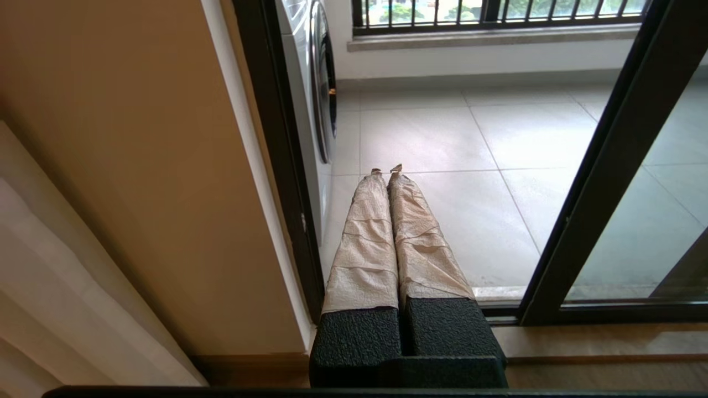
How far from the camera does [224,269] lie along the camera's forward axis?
0.652 meters

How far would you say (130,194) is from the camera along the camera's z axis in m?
0.531

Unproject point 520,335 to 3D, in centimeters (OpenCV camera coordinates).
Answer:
(43.8, 34.7, 95.6)

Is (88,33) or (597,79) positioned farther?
(597,79)

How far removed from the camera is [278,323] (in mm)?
775

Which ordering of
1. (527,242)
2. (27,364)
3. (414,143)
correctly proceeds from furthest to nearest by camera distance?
1. (414,143)
2. (527,242)
3. (27,364)

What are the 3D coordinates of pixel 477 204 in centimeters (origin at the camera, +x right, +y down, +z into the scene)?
(49.0, -0.2, 145.0)

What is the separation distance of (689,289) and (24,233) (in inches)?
52.59

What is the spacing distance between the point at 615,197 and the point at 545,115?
1.380 metres

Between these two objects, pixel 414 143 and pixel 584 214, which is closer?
pixel 584 214

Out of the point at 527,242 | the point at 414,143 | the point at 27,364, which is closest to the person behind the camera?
the point at 27,364

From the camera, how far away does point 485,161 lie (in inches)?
64.58

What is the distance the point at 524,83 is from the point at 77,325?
2.296 meters

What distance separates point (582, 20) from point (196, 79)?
2350mm

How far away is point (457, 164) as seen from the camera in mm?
1639

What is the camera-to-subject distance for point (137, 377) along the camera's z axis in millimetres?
648

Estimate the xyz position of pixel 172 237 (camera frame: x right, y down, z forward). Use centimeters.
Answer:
(-30.4, 5.3, 59.5)

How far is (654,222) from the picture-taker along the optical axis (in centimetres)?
129.0

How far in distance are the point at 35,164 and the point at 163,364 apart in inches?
17.53

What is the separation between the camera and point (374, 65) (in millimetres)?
2120

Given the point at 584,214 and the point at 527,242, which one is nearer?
the point at 584,214

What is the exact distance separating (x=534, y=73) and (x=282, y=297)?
2.106 meters

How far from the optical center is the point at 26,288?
1.525 ft
